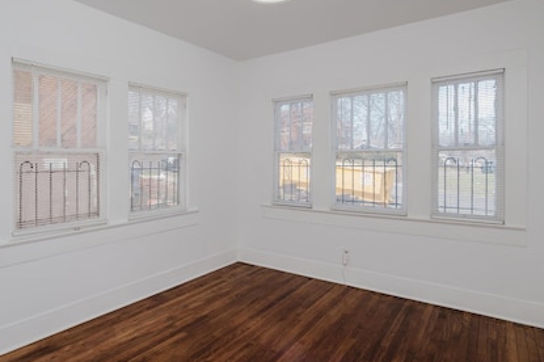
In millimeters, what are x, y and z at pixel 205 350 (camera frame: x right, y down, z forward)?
(-531, 1298, 2658)

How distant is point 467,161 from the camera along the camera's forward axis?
3.68 m

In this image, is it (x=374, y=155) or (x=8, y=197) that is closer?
(x=8, y=197)

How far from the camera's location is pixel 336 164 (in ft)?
14.4

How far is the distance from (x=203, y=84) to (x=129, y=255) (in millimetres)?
2279

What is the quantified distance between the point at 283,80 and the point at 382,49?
1259 mm

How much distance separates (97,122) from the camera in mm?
3140

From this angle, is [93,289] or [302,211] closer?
[93,289]

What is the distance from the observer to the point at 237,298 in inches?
145

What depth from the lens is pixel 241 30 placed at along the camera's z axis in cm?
374

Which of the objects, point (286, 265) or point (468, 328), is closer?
point (468, 328)

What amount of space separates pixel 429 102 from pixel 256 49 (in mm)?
2130

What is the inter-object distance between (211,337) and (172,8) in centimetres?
295

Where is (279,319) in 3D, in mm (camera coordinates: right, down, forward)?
(46, 1268, 3267)

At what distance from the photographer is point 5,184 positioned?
2.45 metres

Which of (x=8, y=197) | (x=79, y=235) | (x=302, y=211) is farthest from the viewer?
(x=302, y=211)

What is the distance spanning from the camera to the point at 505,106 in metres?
3.42

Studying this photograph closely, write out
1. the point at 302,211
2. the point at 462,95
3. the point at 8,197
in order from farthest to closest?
the point at 302,211 → the point at 462,95 → the point at 8,197

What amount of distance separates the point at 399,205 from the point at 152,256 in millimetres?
2794

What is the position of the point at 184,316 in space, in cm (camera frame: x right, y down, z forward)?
(-84, 126, 320)

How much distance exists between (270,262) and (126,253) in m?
2.02

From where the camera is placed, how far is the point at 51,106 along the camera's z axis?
9.09 ft

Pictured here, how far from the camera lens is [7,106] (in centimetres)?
243
